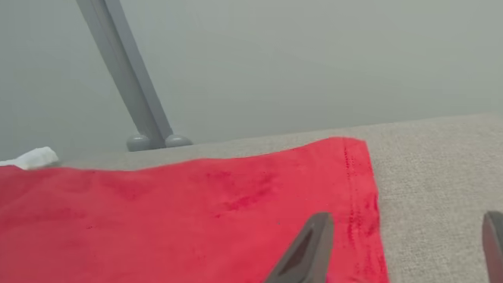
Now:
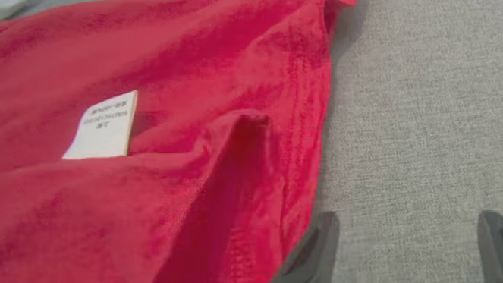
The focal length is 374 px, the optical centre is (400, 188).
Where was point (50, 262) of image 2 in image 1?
out of view
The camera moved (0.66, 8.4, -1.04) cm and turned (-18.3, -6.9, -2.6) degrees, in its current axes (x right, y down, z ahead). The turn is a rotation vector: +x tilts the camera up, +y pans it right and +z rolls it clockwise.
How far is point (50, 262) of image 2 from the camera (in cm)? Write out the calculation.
Same point in image 1: out of view, so can't triangulate
Depth ≈ 11.5 cm
